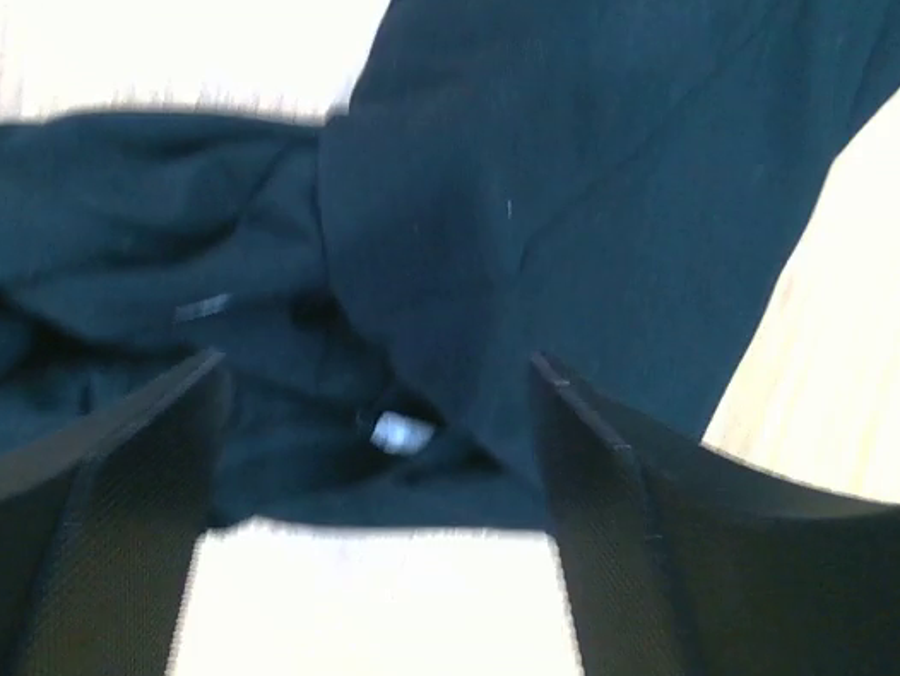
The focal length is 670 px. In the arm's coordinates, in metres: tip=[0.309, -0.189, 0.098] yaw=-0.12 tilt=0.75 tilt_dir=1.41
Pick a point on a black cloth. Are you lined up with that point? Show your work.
Black cloth: pixel (568, 120)
Spot straight below the gripper: (374, 306)
Offset right in the image ≈ 0.063 m
Offset up in the image ≈ 0.058 m
Image right, in the arm's axes = (cos(yaw), sin(yaw)) = (cos(-0.12), sin(-0.12)) = (0.993, -0.120)
Image up, in the arm's axes = (-sin(yaw), cos(yaw)) = (0.120, 0.993)
Move = offset right × image right + offset up × image up = 0.063 × (0.993, -0.120) + 0.058 × (0.120, 0.993) = (0.070, 0.050) m
Goal = tip + move = (0.309, -0.189) + (0.070, 0.050) = (0.379, -0.139) m
Distance to move = √(0.070² + 0.050²) = 0.086 m
Lined up (within 0.02 m)? 0.086 ≥ 0.02, so no
